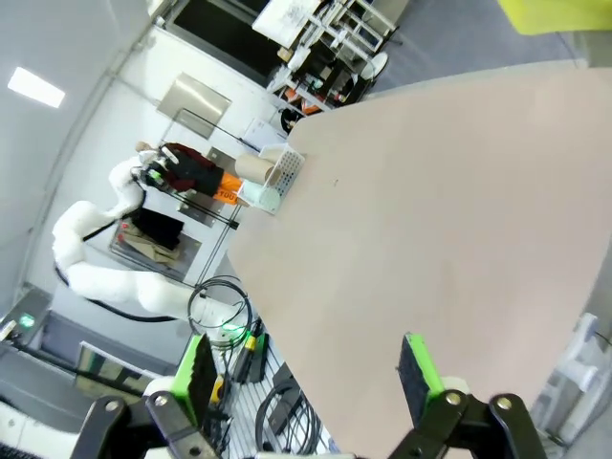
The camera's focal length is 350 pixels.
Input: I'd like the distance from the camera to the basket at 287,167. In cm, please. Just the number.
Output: 100
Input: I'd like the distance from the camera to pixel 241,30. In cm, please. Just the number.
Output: 398
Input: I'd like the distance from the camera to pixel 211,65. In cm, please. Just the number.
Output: 395
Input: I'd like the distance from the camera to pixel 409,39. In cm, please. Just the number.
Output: 284
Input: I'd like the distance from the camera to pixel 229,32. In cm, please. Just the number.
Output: 394
